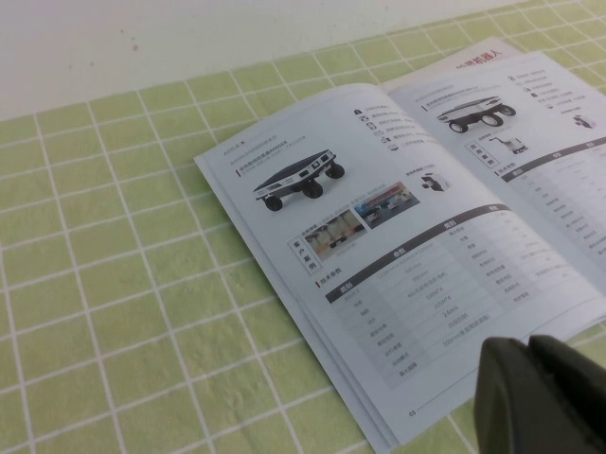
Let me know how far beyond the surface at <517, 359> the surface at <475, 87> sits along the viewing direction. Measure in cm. About 51.7 cm
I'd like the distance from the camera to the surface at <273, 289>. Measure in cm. About 43.0 cm
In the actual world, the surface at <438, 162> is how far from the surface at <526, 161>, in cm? About 11.2 cm
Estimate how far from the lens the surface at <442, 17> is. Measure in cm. About 70.1 cm
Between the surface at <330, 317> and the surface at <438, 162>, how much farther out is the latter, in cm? About 6.3 cm
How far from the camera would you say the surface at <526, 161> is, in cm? About 53.4 cm
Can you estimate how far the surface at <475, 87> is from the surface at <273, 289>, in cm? About 33.8 cm
